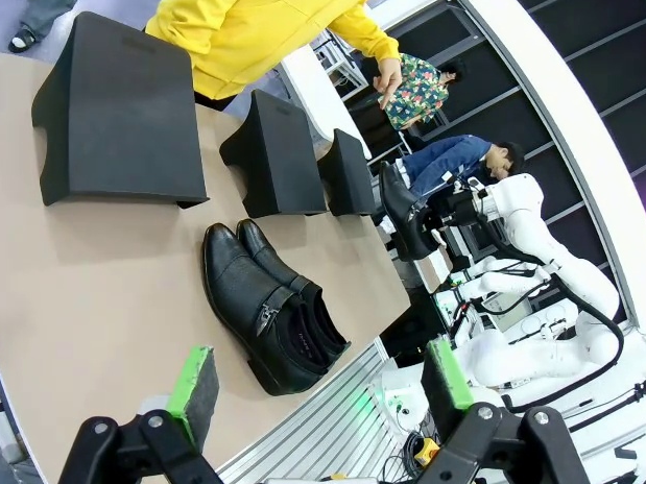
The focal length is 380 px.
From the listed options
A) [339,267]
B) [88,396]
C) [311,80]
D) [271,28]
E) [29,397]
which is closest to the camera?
[29,397]

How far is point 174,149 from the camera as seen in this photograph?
463 mm

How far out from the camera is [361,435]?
89.6 cm

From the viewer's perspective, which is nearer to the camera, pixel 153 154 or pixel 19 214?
pixel 19 214

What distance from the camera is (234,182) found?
0.699 metres

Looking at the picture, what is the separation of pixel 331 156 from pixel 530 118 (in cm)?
458.1

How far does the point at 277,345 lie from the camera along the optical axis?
47.9cm

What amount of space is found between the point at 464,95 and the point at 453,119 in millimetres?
397

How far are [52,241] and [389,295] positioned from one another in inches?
37.29

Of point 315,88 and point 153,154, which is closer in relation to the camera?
point 153,154

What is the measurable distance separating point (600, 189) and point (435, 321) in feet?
11.349

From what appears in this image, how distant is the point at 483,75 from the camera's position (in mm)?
4660

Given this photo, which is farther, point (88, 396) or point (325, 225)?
point (325, 225)

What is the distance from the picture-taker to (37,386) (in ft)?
0.841

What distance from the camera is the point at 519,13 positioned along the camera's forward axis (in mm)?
4062

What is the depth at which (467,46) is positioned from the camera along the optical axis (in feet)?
15.558

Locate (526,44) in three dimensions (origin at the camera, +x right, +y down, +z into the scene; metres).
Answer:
(2.737, -2.676, 4.098)

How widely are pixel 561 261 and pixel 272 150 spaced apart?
2.386ft

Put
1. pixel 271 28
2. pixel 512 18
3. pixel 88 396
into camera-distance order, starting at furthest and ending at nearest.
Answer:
pixel 512 18 → pixel 271 28 → pixel 88 396

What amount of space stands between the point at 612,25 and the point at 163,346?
591.5cm

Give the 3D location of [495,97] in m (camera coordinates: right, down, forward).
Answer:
(2.380, -2.008, 4.612)

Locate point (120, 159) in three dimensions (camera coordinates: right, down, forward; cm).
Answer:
(-23.0, -9.5, 38.1)

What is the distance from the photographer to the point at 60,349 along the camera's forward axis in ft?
0.968
